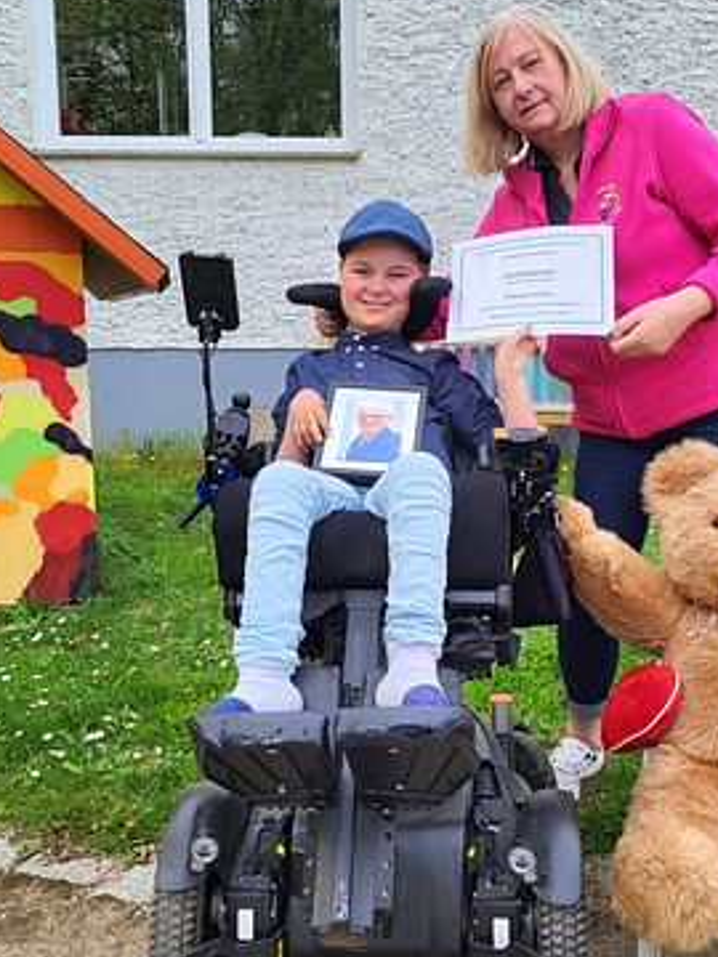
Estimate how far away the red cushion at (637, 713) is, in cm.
232.2
